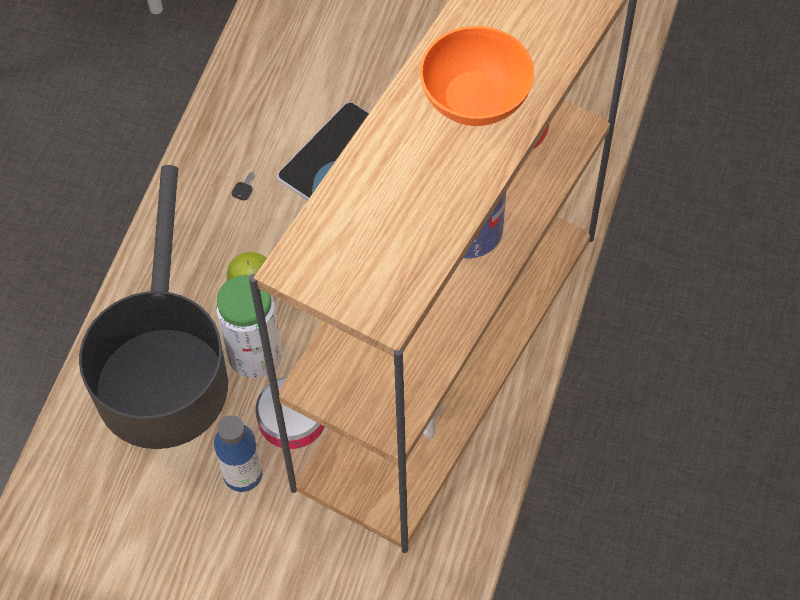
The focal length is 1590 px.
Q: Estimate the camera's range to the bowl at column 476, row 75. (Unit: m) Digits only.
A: 1.56
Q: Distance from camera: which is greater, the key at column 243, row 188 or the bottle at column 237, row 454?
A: key
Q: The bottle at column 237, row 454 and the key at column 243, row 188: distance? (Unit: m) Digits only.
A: 0.44
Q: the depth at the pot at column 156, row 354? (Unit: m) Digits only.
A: 1.99
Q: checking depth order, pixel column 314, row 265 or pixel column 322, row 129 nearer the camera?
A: pixel column 314, row 265
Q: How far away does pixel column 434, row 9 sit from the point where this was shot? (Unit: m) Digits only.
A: 2.26
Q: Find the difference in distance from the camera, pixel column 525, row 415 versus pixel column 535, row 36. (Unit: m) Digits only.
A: 0.37
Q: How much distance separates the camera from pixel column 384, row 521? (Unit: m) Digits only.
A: 1.87
